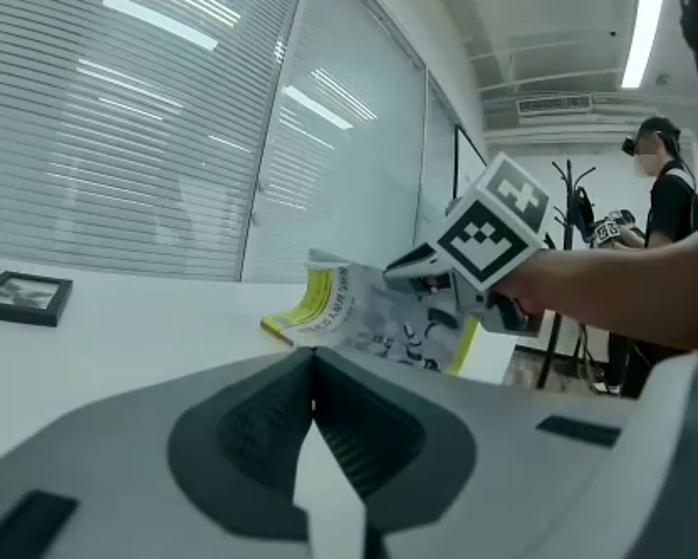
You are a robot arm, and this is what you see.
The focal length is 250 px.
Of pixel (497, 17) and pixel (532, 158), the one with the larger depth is pixel (532, 158).
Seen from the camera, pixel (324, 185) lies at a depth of 83cm.
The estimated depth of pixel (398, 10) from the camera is 97cm.
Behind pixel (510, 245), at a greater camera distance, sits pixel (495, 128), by 230cm.
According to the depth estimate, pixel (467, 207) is 18cm from the camera.
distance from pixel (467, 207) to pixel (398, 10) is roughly 169cm
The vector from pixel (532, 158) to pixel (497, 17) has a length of 159cm.
